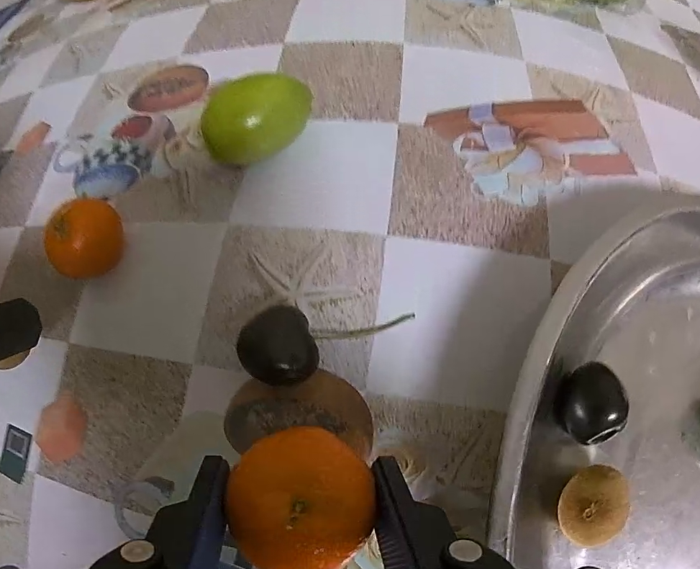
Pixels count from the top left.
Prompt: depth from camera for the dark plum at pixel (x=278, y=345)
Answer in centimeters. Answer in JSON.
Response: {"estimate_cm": 14.0}

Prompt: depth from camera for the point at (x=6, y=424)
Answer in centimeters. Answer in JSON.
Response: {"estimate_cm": 15.3}

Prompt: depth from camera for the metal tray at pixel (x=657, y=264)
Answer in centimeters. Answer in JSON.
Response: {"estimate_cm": 14.5}

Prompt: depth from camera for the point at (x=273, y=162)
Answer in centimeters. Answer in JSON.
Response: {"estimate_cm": 19.3}

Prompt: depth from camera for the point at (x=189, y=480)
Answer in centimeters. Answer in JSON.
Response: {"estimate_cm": 14.0}

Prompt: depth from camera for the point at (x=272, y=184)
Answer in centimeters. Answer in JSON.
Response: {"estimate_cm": 18.8}

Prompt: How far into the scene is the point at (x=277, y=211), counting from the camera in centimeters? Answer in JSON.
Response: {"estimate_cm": 18.2}

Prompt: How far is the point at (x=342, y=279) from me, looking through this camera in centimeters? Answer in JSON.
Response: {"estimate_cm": 16.7}

